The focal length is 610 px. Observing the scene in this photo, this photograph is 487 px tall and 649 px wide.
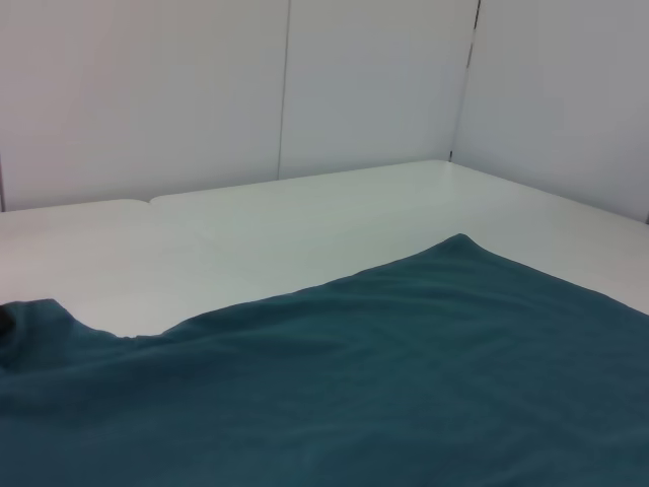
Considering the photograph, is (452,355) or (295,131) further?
(295,131)

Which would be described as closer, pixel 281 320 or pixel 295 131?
pixel 281 320

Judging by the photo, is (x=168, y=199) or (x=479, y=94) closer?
(x=168, y=199)

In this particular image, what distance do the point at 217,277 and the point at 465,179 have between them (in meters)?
0.58

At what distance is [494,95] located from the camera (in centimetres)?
106.0

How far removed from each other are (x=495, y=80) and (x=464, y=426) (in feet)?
2.58

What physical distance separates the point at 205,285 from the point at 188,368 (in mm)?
148

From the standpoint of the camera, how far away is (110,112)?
745mm

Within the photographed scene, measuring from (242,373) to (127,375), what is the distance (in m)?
0.08

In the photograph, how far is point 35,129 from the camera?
2.303 feet

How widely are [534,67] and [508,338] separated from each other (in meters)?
0.62

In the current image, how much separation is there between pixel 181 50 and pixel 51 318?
418 mm

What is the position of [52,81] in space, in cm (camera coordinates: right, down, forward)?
(-31.1, -18.3, 69.3)

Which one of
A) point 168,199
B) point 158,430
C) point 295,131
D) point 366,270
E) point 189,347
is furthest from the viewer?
point 295,131

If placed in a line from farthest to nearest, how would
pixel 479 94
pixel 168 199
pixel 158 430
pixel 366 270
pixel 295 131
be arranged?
pixel 479 94 > pixel 295 131 > pixel 168 199 > pixel 366 270 > pixel 158 430

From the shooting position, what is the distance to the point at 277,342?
1.541ft

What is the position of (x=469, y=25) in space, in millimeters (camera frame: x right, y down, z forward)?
(238, -376, 1061)

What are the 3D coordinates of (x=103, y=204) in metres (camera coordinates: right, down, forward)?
(-0.273, -0.049, 0.746)

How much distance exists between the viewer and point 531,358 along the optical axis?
0.50 m

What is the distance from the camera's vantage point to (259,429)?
0.38 m

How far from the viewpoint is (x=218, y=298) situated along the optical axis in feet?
1.79

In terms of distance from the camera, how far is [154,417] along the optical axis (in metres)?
0.38

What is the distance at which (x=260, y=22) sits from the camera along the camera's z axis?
823 millimetres
